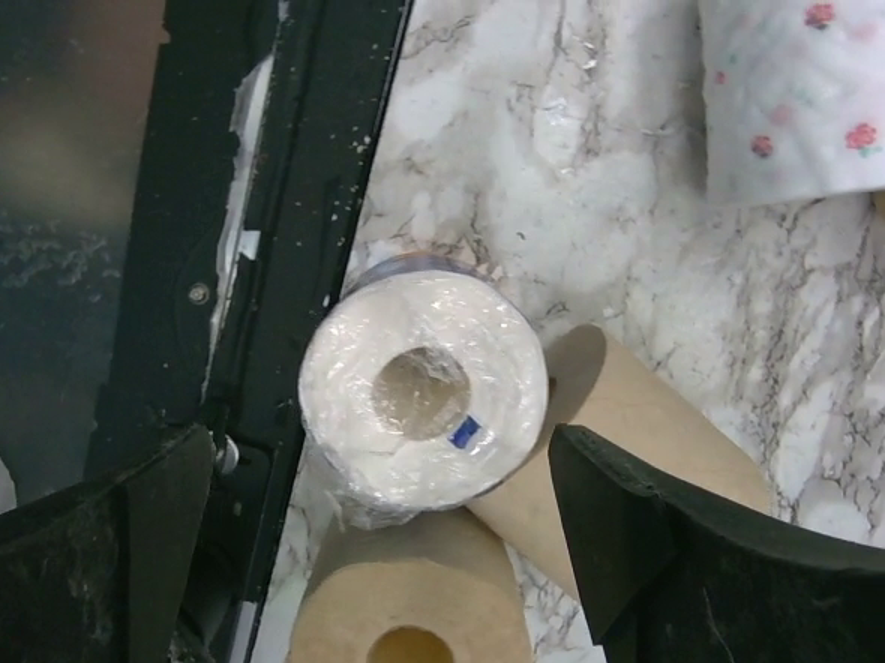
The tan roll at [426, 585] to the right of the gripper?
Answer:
yes
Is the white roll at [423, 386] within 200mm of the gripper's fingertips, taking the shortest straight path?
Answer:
yes
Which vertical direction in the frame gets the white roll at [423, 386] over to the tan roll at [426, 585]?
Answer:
down
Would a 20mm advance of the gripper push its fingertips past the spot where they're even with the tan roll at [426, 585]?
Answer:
yes
